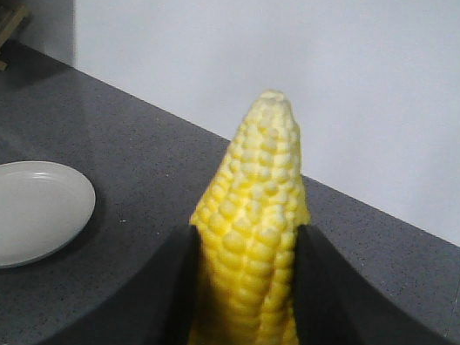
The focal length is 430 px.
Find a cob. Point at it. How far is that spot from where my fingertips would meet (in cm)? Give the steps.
Where the fingertips would meet: at (248, 257), depth ≈ 12.0 cm
Cob: at (246, 217), depth ≈ 10.4 cm
Forward = object depth − fingertip depth = 10.4 − 12.0 = -1.6 cm
Right of the fingertips ≈ 0.0 cm
Down from the fingertips ≈ -1.4 cm
Distance = √(forward² + right² + down²) = √((-1.6)² + 0.0² + (-1.4)²) = 2.1 cm
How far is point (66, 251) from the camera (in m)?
0.59
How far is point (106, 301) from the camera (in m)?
0.08
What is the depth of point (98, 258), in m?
0.58
